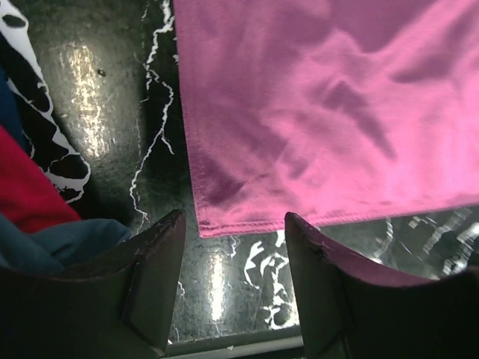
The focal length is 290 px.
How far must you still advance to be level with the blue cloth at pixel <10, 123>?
1.2 cm

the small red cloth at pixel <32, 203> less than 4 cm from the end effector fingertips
No

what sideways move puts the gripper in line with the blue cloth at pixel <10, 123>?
Left 9.2 cm

